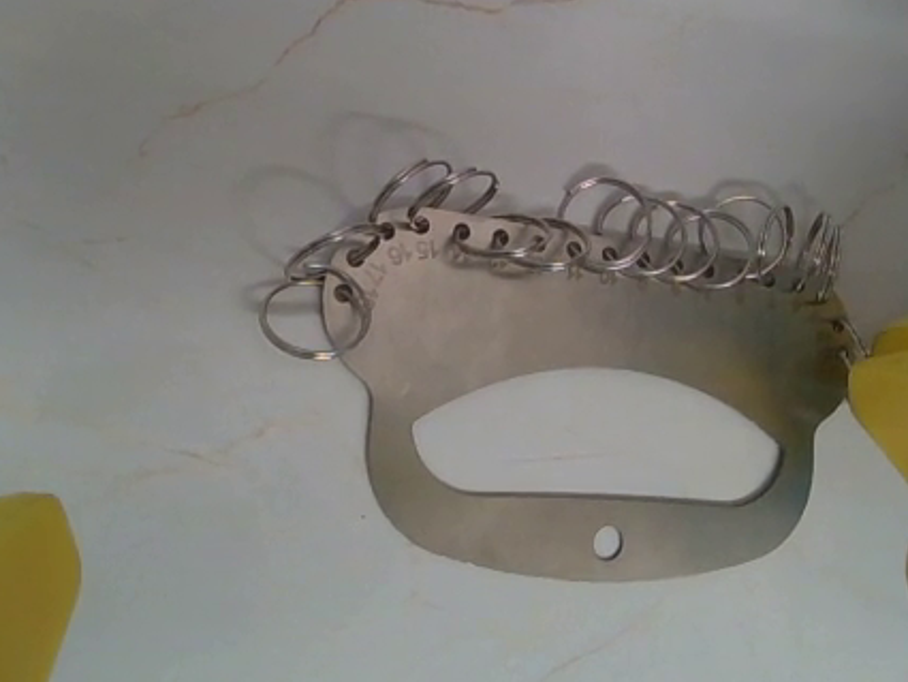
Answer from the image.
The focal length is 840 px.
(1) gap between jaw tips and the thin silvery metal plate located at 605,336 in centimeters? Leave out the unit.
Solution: 12.4
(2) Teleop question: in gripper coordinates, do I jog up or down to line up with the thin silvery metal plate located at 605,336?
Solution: down
